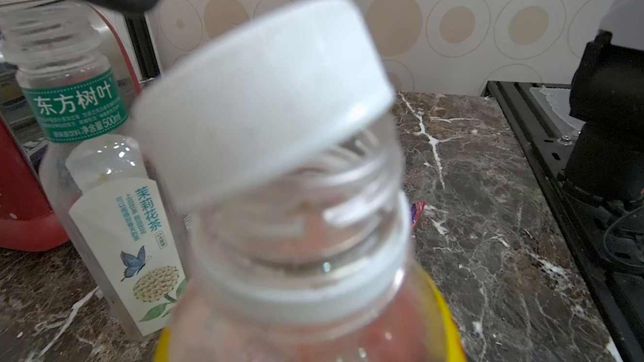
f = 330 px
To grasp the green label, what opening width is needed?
1.0 inches

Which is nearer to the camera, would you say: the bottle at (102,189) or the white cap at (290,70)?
the white cap

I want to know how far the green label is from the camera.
6.4 inches

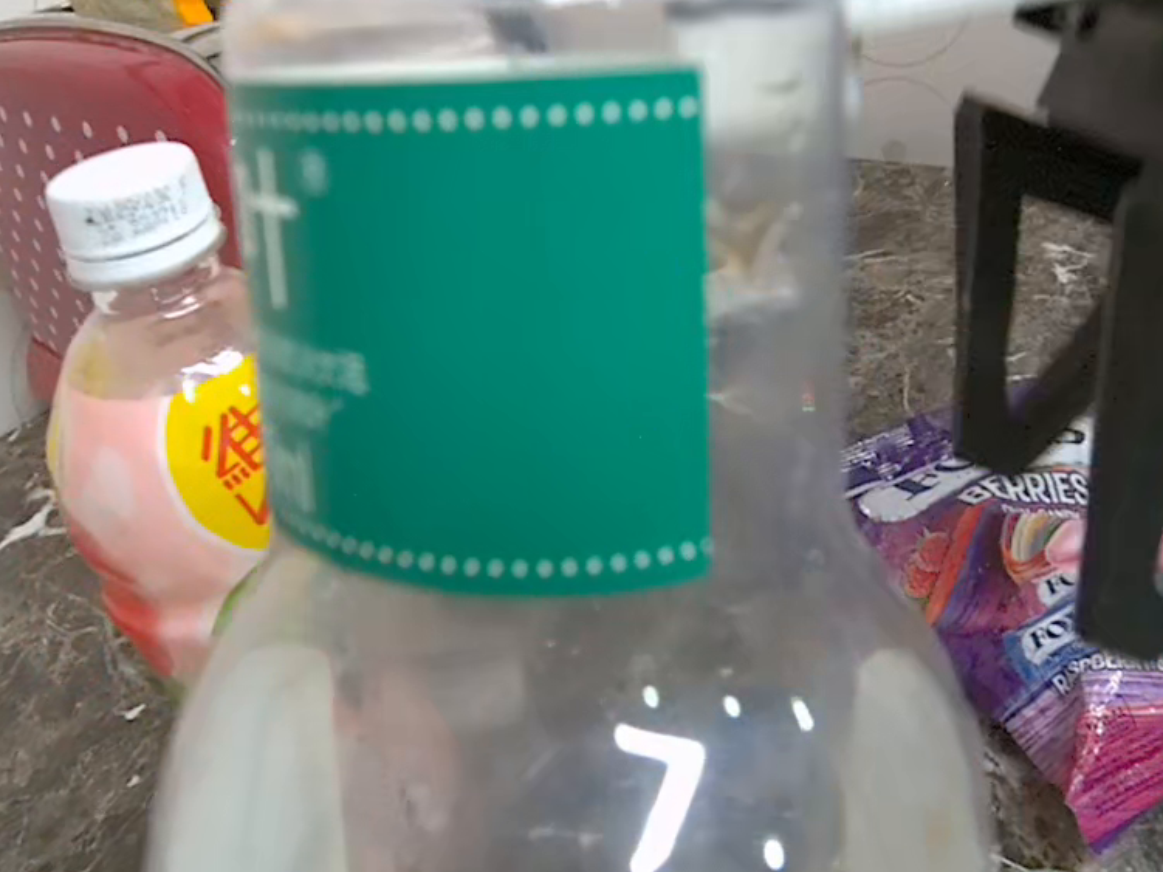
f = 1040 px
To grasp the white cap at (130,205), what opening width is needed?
1.2 inches

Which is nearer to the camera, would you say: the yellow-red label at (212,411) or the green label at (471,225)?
the green label

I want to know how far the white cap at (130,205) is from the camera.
8.0 inches

